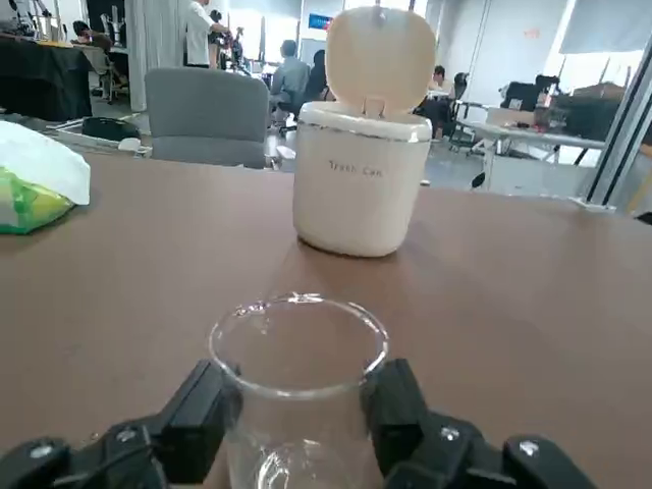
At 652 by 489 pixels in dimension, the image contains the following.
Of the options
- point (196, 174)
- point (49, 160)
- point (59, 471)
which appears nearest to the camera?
point (59, 471)

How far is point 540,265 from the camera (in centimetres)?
44.7

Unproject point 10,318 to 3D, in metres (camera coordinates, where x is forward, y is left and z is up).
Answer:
(0.255, 0.208, -0.046)

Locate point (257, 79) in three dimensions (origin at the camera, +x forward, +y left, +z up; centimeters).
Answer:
(149.9, 27.5, 64.5)

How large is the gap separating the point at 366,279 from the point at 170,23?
5986 mm

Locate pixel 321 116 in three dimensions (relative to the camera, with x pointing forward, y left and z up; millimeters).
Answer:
(349, 7, 117)

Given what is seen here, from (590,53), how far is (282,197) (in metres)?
5.575

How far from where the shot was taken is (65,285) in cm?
29.6

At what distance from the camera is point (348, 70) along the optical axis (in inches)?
16.42

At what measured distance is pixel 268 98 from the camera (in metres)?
1.542

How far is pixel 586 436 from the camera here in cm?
22.4

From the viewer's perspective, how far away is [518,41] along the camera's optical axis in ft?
16.819

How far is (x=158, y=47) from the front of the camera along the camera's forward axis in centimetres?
518.3

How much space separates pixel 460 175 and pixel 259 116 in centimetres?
302.5

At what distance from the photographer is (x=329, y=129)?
1.144ft

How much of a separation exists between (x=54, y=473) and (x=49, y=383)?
157 millimetres

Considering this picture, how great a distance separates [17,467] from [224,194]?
476 millimetres

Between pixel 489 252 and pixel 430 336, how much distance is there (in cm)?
21.5

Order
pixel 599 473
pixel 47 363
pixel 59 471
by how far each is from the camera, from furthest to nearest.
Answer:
pixel 47 363 → pixel 599 473 → pixel 59 471

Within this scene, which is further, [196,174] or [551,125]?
[551,125]

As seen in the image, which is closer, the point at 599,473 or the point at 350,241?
the point at 599,473

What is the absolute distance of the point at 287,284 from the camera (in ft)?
1.112
